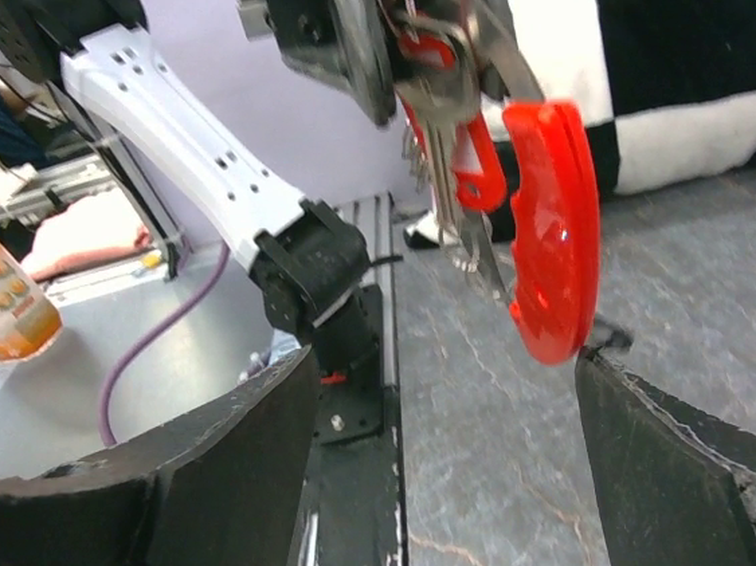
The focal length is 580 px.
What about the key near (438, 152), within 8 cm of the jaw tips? yes
